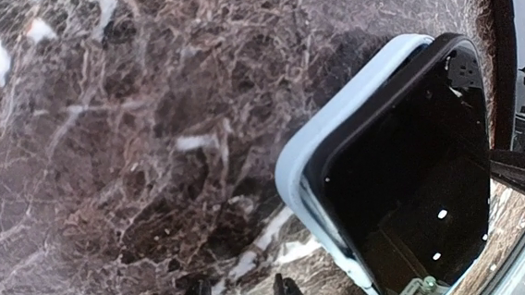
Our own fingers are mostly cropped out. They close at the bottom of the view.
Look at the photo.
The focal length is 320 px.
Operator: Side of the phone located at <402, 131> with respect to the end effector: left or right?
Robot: right
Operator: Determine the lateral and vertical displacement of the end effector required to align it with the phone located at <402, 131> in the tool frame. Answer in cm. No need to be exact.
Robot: 4 right / 5 up
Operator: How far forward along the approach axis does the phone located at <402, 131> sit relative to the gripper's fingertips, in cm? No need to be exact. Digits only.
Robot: 1
